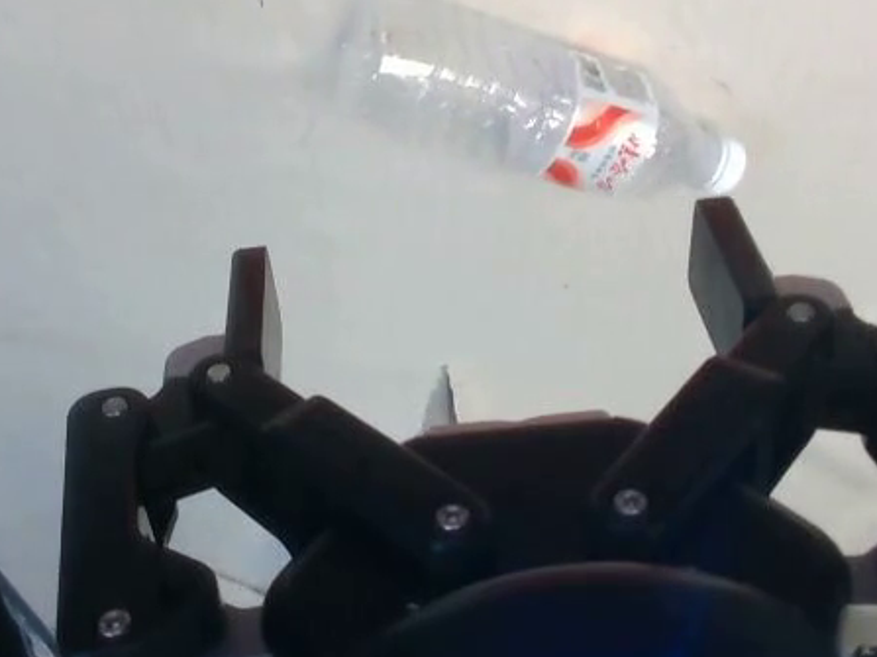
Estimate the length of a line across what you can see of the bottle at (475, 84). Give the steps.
Real size ≈ 23.7 cm
Endpoints: (327, 35), (742, 174)
Apparent size = √((742 - 327)² + (174 - 35)²) = 438 px
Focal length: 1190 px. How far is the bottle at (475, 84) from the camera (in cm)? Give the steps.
Distance from the camera = focal length · real size / apparent size = 1190 · 23.7 / 438 = 64.4 cm
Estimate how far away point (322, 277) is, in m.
0.748
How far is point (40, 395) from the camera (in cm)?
81.3
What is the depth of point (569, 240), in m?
0.741
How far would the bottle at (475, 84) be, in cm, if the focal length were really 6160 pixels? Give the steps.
Distance from the camera = focal length · real size / apparent size = 6160 · 23.7 / 438 = 333.3 cm
